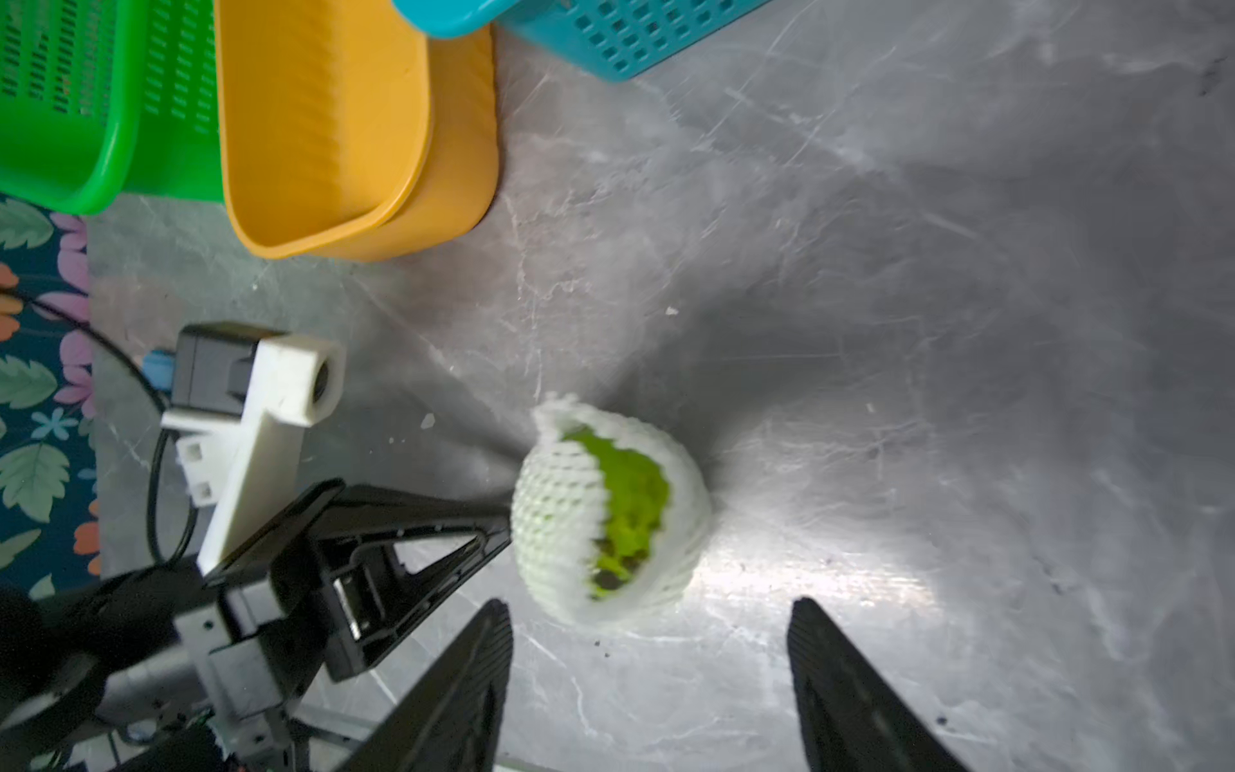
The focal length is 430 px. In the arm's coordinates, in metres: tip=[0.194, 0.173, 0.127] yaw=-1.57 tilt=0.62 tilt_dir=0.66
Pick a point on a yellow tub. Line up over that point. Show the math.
Yellow tub: at (357, 108)
Where the gripper would land: (742, 494)
Gap right in the image ≈ -0.268 m
Gap up in the image ≈ 0.228 m
Image right, in the arm's axes = (cos(yaw), sin(yaw)) = (cos(-1.57), sin(-1.57)) = (0.001, -1.000)
Image up, in the arm's axes = (-sin(yaw), cos(yaw)) = (1.000, 0.001)
Move = gap right · image right + gap up · image up = -0.268 · (0.001, -1.000) + 0.228 · (1.000, 0.001) = (0.228, 0.268) m
Goal = tip + move = (0.194, 0.173) + (0.228, 0.268) = (0.422, 0.441) m
Distance to move = √(0.228² + 0.268²) = 0.352 m
Lined up before the move (within 0.02 m)? 0.352 ≥ 0.02, so no
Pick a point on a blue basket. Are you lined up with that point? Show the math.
Blue basket: at (615, 36)
Where the gripper would land: (742, 494)
Gap right in the image ≈ -0.048 m
Gap up in the image ≈ 0.190 m
Image right, in the arm's axes = (cos(yaw), sin(yaw)) = (cos(-1.57), sin(-1.57)) = (0.001, -1.000)
Image up, in the arm's axes = (-sin(yaw), cos(yaw)) = (1.000, 0.001)
Move = gap right · image right + gap up · image up = -0.048 · (0.001, -1.000) + 0.190 · (1.000, 0.001) = (0.190, 0.048) m
Goal = tip + move = (0.194, 0.173) + (0.190, 0.048) = (0.384, 0.221) m
Distance to move = √(0.190² + 0.048²) = 0.196 m
Lined up (within 0.02 m)? 0.196 ≥ 0.02, so no
